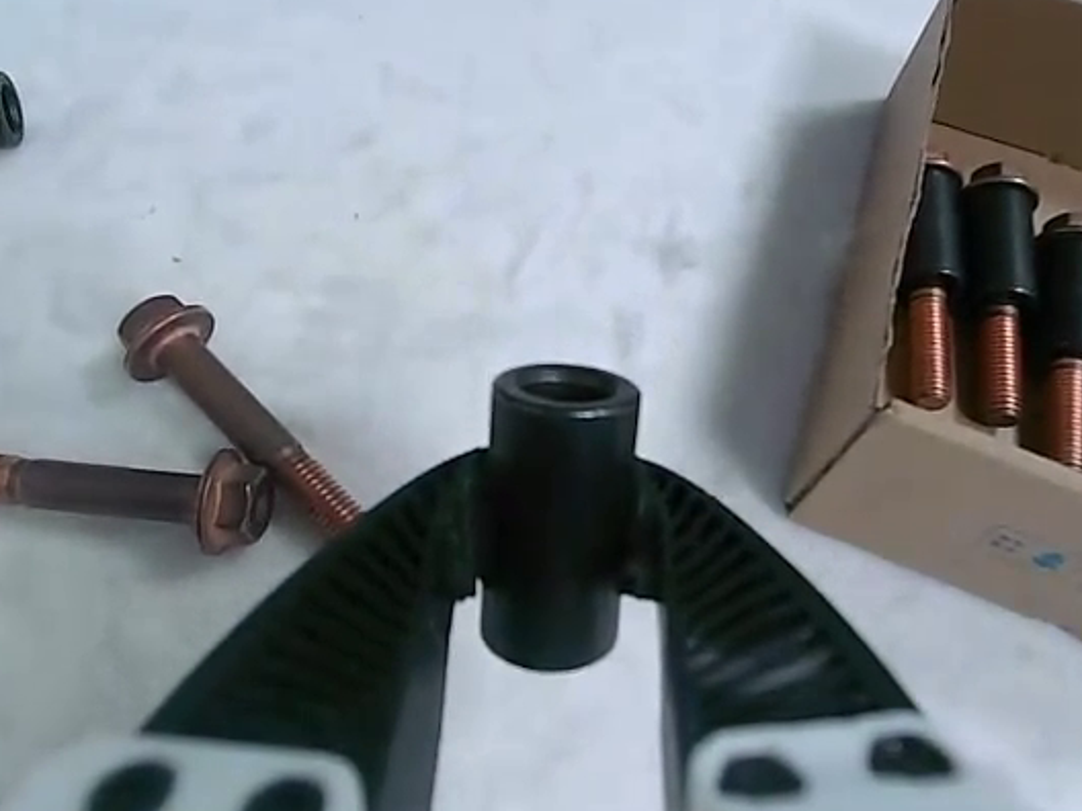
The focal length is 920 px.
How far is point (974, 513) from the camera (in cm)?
17.5
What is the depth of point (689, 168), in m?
0.256
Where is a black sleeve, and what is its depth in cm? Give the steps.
Position in the image: (564, 418)
Edges: (551, 671), (562, 366)
Span in pixels = √((562 - 551)² + (671 - 366)²) = 305 px
Physical span ≈ 4.2 cm
Depth = focal length · physical span / span in pixels = 920 · 4.2 / 305 = 12.7 cm
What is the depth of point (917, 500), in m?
0.178
